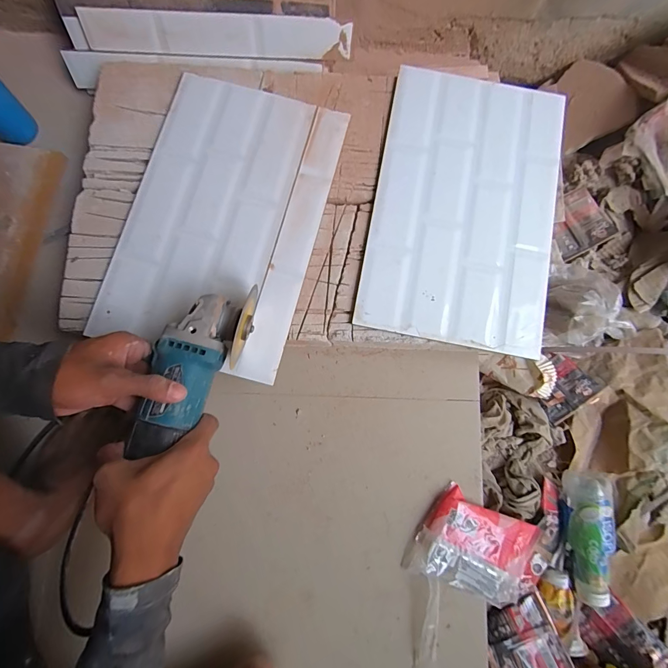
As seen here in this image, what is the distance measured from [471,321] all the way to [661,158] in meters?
0.395

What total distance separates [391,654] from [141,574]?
0.390m

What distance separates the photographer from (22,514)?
365mm

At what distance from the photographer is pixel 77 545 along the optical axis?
19.56 inches

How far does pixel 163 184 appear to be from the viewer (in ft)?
1.513

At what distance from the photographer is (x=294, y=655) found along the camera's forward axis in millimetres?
452

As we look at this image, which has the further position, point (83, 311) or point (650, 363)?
point (650, 363)

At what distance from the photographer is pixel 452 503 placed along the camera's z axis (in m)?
0.480

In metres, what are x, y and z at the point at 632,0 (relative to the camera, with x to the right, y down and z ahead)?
(0.437, -0.487, 0.506)

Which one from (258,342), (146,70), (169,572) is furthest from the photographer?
(146,70)

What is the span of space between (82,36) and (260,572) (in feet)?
2.612

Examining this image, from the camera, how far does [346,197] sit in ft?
1.584

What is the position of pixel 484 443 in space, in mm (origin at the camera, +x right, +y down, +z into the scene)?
(238, 173, 548)

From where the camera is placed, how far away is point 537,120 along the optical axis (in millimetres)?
496

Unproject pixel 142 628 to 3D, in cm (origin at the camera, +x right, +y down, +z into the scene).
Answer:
(-14.3, 22.0, 25.8)

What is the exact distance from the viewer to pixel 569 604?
0.513 m

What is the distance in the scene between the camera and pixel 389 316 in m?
0.450

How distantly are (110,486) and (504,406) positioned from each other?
0.527m

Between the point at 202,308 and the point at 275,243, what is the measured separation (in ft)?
0.468

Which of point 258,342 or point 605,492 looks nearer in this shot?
point 258,342

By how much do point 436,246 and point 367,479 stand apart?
1.126 ft

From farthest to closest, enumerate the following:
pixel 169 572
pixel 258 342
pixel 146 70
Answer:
1. pixel 146 70
2. pixel 258 342
3. pixel 169 572

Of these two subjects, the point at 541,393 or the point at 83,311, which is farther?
the point at 541,393
